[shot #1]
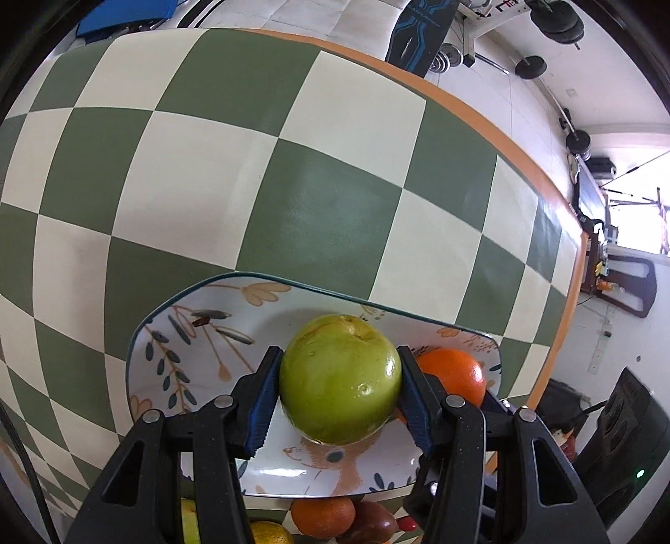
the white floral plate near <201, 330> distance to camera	0.12m
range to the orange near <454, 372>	0.13m
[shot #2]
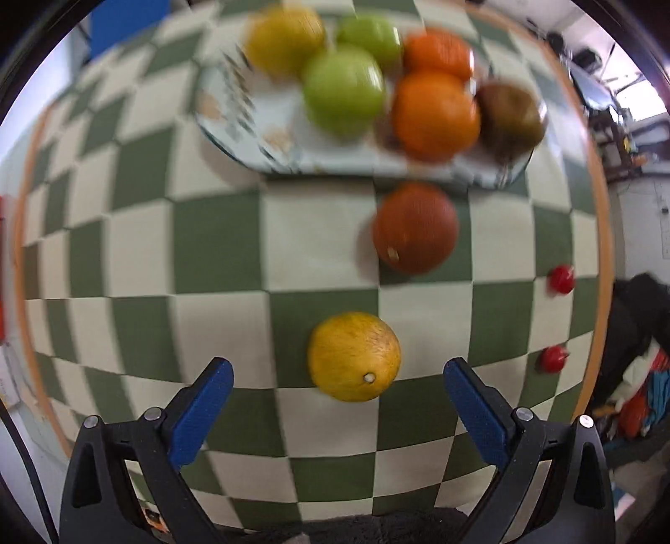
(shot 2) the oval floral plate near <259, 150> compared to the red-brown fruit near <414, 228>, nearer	the red-brown fruit
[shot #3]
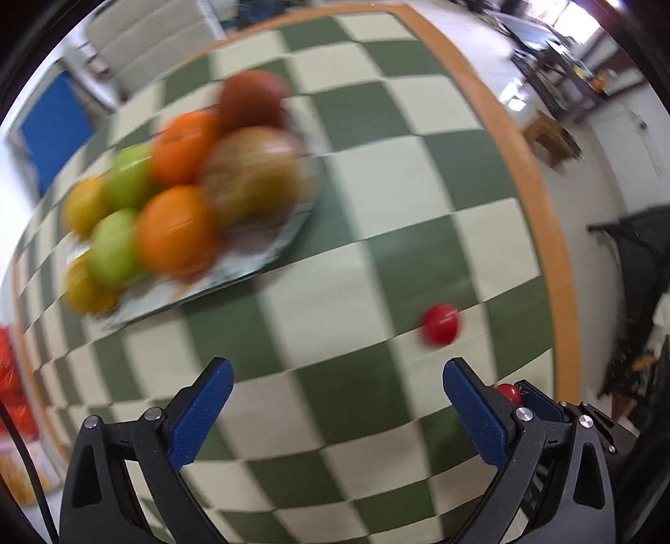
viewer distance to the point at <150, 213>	0.14m
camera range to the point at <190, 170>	0.15m
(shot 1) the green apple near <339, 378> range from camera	0.09m
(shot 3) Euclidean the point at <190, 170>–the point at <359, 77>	0.19m
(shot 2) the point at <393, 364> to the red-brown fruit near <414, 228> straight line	0.08m
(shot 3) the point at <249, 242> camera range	0.18m
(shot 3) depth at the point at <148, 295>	0.18m
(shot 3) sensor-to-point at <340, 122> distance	0.19m
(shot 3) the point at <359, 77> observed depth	0.19m
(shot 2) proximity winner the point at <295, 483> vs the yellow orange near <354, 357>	the yellow orange near <354, 357>
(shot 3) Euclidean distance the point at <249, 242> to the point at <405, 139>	0.16m
